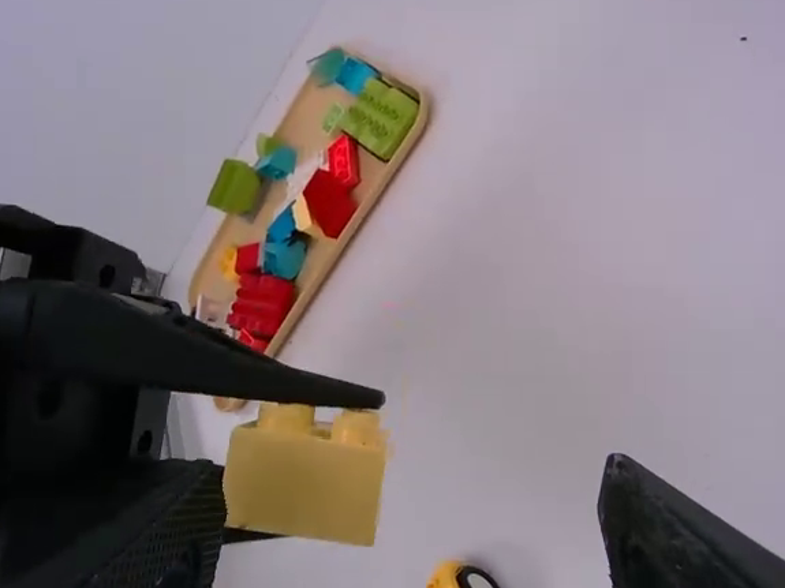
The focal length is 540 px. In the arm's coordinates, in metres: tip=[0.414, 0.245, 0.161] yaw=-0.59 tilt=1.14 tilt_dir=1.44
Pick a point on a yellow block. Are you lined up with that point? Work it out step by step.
Yellow block: at (302, 482)
Going straight down, the gripper lands at: (748, 538)
Offset right in the picture ~ -0.027 m
Offset up in the picture ~ 0.003 m
Picture right, in the arm's axes = (cos(yaw), sin(yaw)) = (cos(-0.59), sin(-0.59)) = (0.831, -0.556)
Picture up, in the arm's axes = (-sin(yaw), cos(yaw)) = (0.556, 0.831)
Move = offset right * picture right + offset up * picture up = -0.027 * (0.831, -0.556) + 0.003 * (0.556, 0.831) = (-0.021, 0.018) m
New position = tip + move = (0.414, 0.245) + (-0.021, 0.018) = (0.393, 0.263) m
Length of the move = sqrt((-0.021)**2 + 0.018**2) = 0.028 m
Lined up (within 0.02 m)? 0.028 >= 0.02, so no
